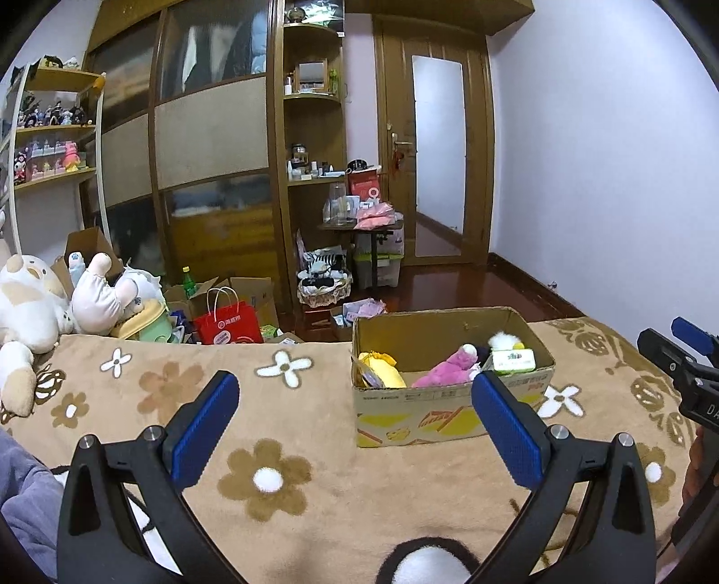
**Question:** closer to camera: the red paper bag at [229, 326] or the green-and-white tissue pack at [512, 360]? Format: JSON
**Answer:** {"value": "green-and-white tissue pack"}

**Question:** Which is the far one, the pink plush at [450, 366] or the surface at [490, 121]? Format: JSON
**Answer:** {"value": "surface at [490, 121]"}

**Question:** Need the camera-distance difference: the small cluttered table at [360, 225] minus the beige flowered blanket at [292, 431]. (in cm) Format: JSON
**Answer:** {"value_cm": 81.3}

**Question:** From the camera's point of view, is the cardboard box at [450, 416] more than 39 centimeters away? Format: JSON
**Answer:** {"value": false}

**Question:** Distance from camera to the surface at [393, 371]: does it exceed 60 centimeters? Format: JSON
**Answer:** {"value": false}

